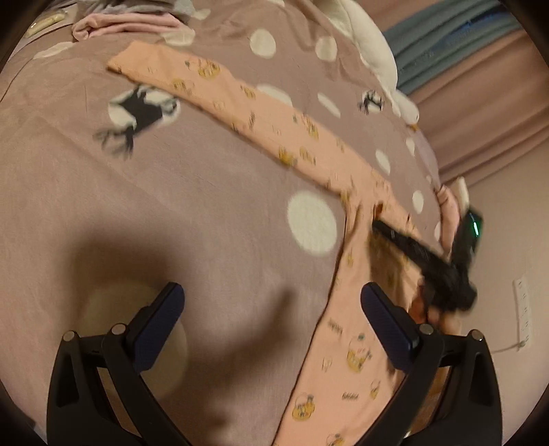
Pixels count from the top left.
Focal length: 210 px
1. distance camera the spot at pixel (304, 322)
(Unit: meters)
Looks like 0.166 meters.
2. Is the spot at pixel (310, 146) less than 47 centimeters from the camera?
Yes
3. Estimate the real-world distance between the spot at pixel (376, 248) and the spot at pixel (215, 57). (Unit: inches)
I'd say 14.7 inches.
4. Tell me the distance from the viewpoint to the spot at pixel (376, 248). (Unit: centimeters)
Roughly 28.5 centimeters.
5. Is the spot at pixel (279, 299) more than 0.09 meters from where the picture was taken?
Yes
